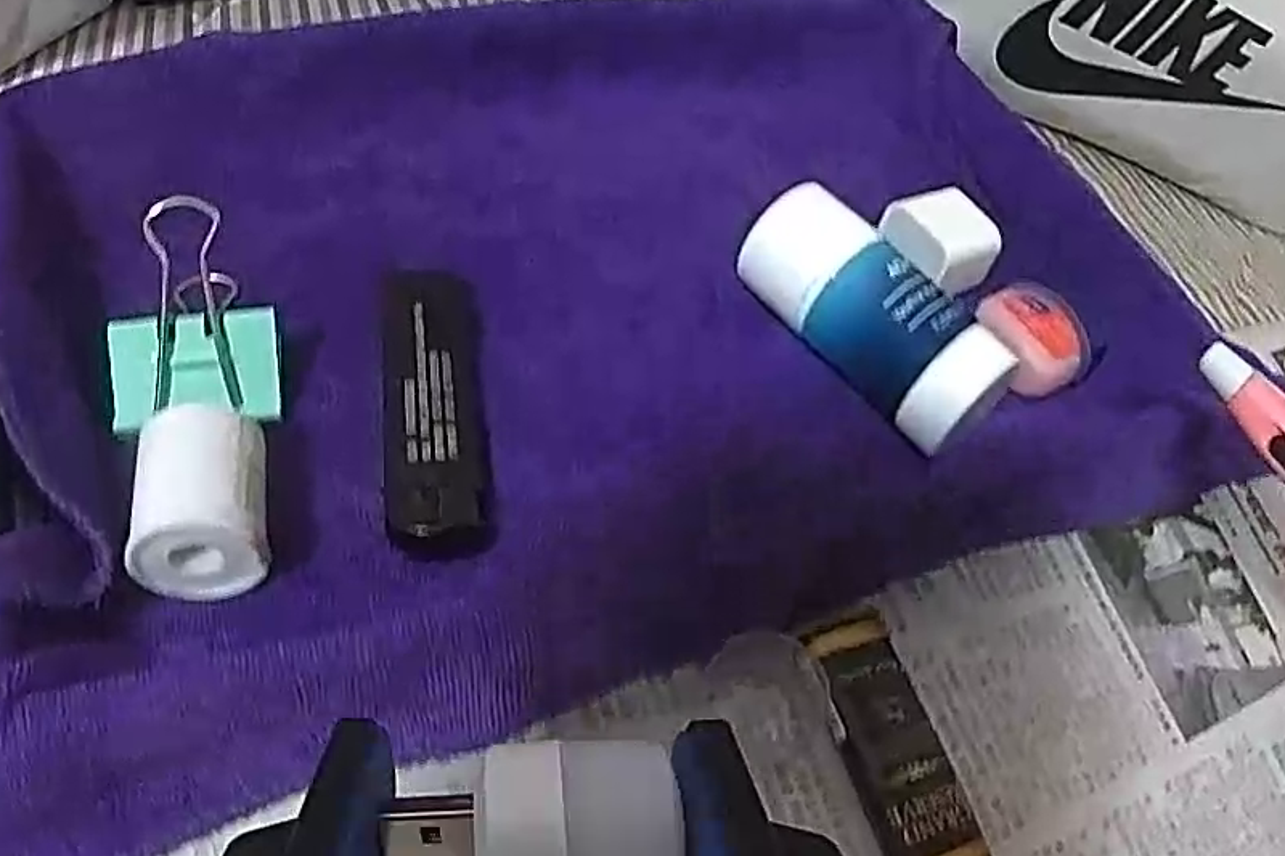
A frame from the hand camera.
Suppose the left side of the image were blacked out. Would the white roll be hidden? Yes.
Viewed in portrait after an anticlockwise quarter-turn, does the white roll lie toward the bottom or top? Bottom.
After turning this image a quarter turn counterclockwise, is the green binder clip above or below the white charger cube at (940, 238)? Below.
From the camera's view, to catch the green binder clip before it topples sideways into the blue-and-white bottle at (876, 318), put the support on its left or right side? Right.
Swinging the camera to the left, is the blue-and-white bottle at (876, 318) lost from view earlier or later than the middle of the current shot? Earlier.
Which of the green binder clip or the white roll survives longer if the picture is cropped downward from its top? The white roll.
